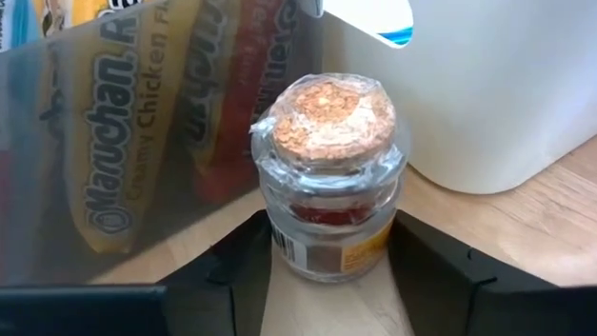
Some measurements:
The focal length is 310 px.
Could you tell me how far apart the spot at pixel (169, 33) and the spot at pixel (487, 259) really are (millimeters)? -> about 91 millimeters
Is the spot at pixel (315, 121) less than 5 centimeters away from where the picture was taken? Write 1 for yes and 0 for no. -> 0
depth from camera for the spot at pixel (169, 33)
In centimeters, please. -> about 7.4 centimeters
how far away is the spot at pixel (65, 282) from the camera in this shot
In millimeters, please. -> about 110 millimeters
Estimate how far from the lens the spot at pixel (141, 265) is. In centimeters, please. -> about 11.7 centimeters
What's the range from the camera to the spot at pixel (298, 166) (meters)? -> about 0.066 meters
